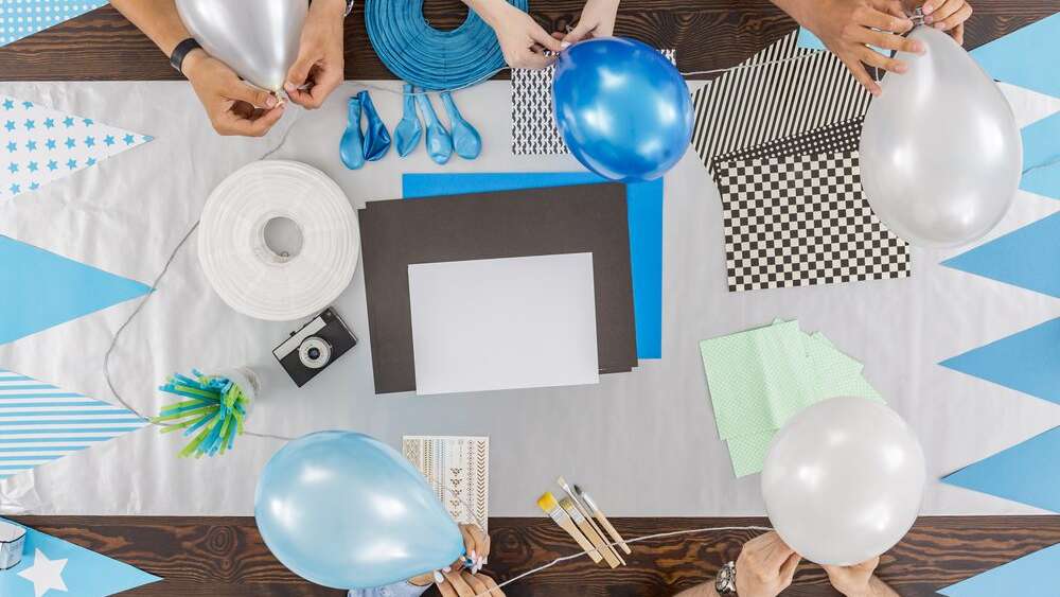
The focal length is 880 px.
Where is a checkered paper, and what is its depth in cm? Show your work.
Position in the image: (804, 224)
Edges: (723, 203), (907, 253)
Size in the image = √((907 − 723)² + (253 − 203)²) = 191 px
Actual size ≈ 29.9 cm
Distance = focal length × actual size ÷ size in the image = 880 × 29.9 ÷ 191 = 137.8 cm
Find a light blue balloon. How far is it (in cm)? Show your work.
Position in the image: (352, 512)
Edges: (259, 480), (462, 550)
Size in the image = √((462 − 259)² + (550 − 480)²) = 215 px
Actual size ≈ 27.2 cm
Distance = focal length × actual size ÷ size in the image = 880 × 27.2 ÷ 215 = 111.3 cm
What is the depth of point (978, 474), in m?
1.388
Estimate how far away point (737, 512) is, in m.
1.389
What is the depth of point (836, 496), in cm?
111.0
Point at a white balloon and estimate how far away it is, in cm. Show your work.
Position in the image: (940, 147)
Edges: (938, 31), (940, 247)
Size in the image = √((940 − 938)² + (247 − 31)²) = 216 px
Actual size ≈ 26.8 cm
Distance = focal length × actual size ÷ size in the image = 880 × 26.8 ÷ 216 = 109.2 cm
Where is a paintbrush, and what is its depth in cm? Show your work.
Position in the image: (588, 520)
Edges: (558, 477), (623, 565)
Size in the image = √((623 − 558)² + (565 − 477)²) = 109 px
Actual size ≈ 17.2 cm
Distance = focal length × actual size ÷ size in the image = 880 × 17.2 ÷ 109 = 138.9 cm
